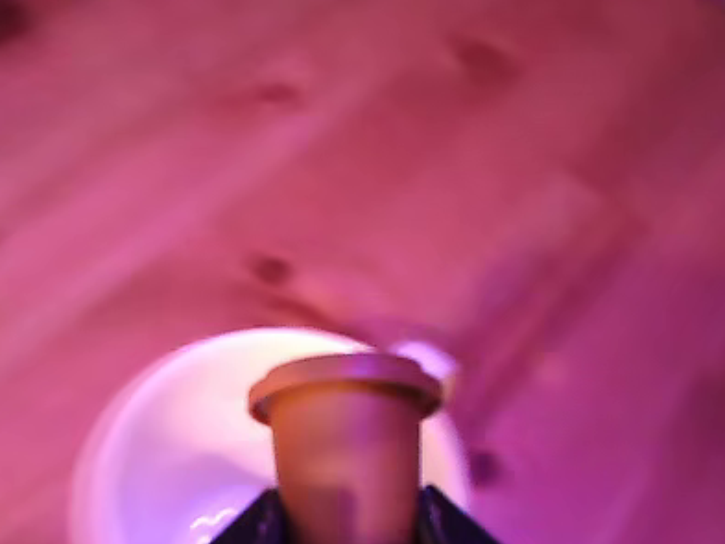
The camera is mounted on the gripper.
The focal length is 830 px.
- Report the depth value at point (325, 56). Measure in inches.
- 16 in
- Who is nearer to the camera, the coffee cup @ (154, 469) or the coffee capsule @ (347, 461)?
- the coffee capsule
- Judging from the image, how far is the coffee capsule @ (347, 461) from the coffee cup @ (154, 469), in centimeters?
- 9 cm
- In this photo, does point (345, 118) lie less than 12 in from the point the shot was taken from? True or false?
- false
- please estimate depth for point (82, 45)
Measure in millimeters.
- 391 mm
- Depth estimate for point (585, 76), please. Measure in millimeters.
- 429 mm
